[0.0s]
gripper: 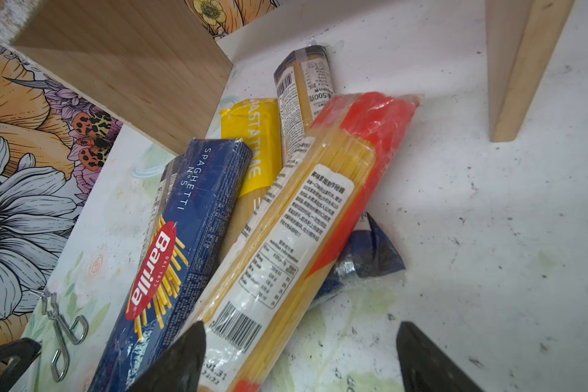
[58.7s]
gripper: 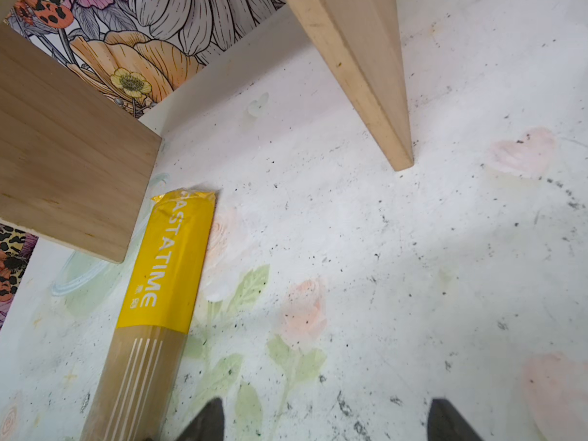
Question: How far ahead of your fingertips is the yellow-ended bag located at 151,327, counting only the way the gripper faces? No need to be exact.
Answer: about 6 inches

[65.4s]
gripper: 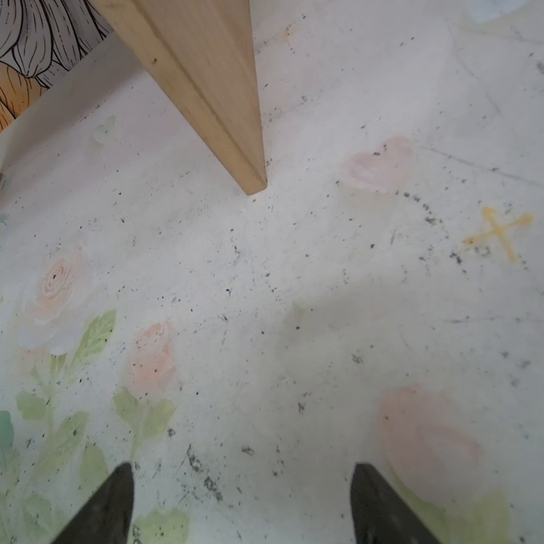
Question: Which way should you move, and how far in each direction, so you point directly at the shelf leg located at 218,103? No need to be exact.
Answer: left by 0 inches / up by 4 inches

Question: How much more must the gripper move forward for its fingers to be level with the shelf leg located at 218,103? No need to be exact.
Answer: about 5 inches

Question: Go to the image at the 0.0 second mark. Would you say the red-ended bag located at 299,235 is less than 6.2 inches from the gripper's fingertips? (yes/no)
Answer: yes

